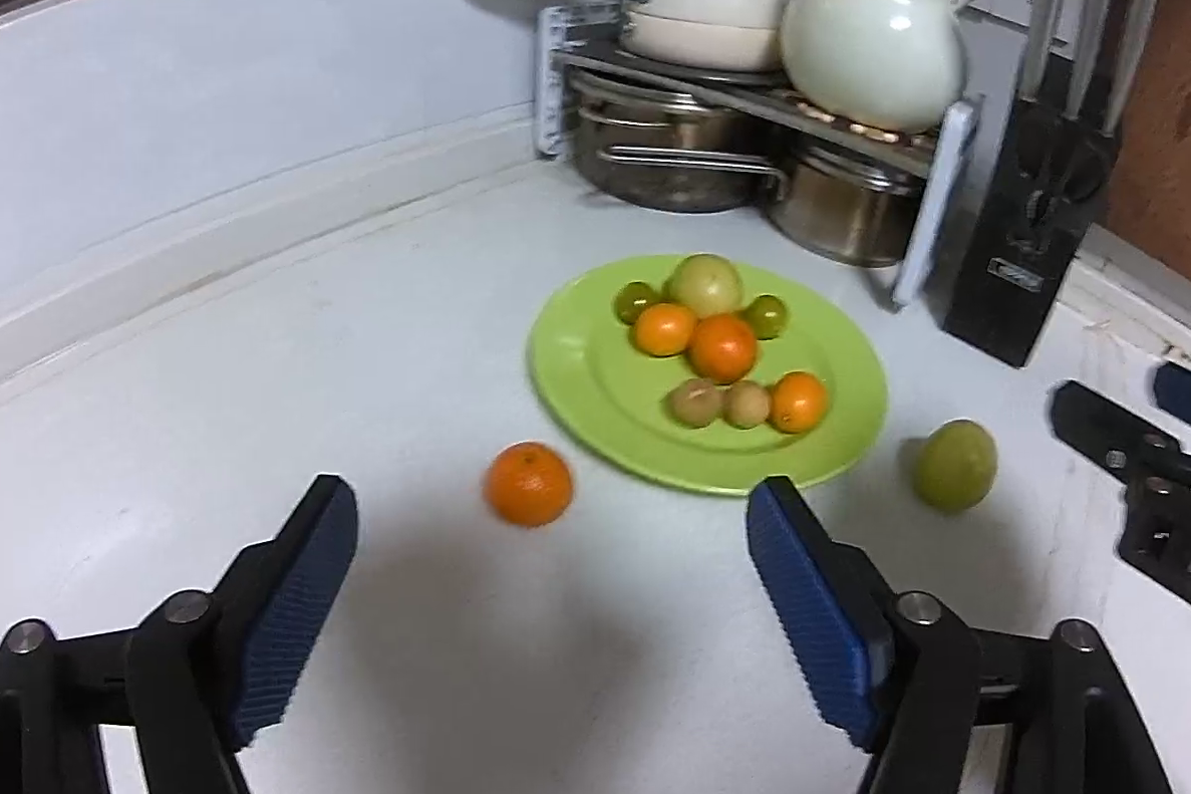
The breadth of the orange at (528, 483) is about 40 mm.
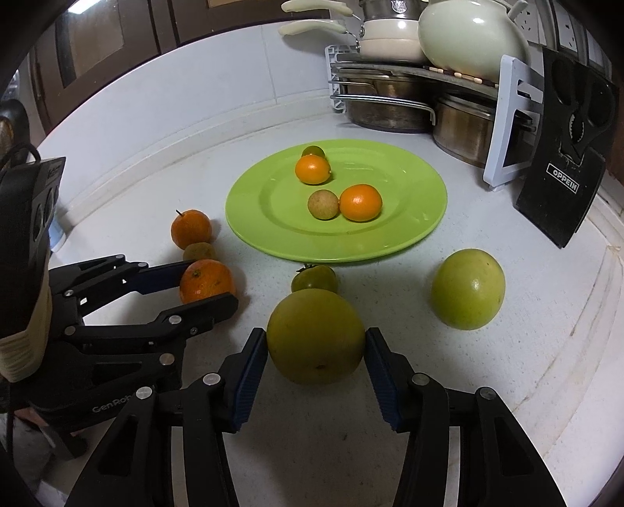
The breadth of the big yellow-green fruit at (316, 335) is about 46 mm.
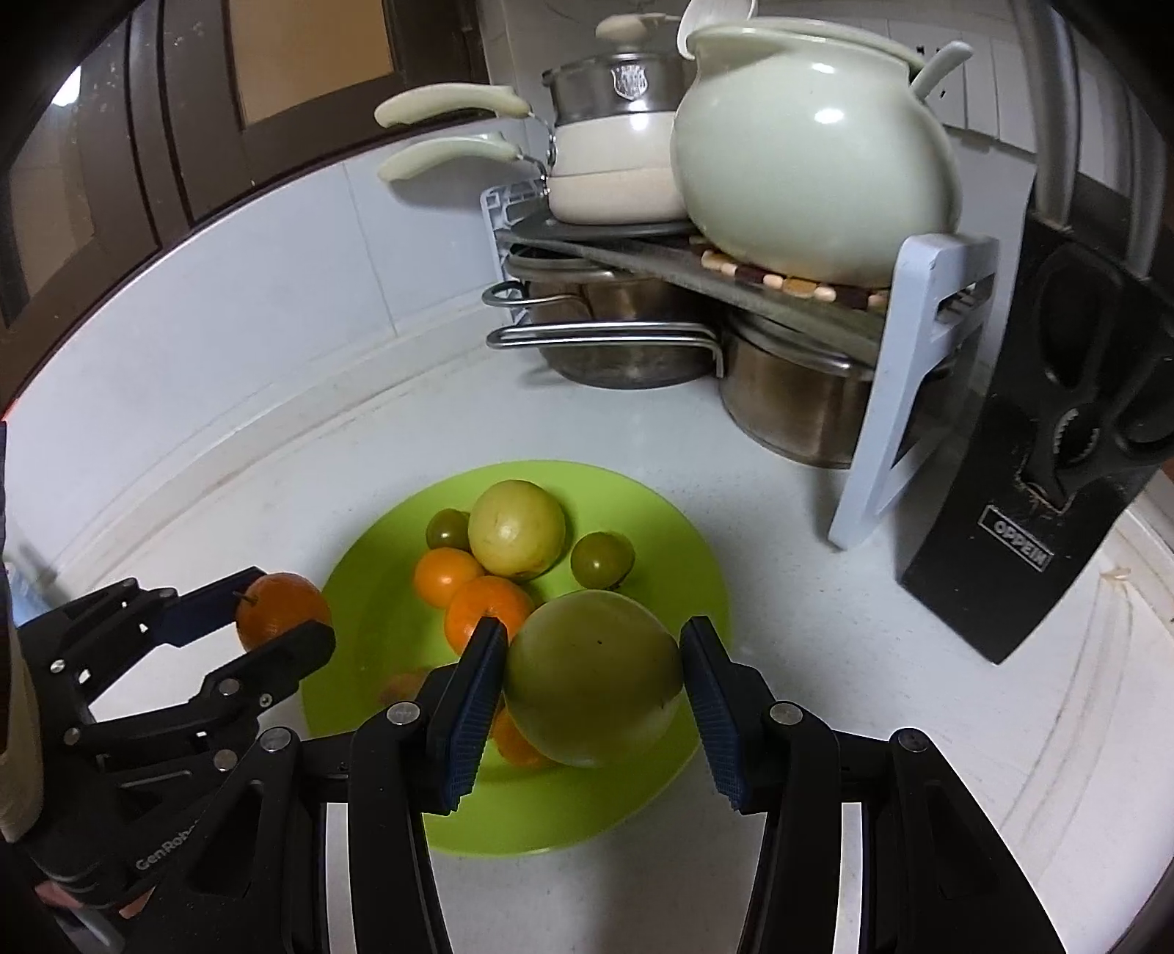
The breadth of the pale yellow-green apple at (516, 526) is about 49 mm.
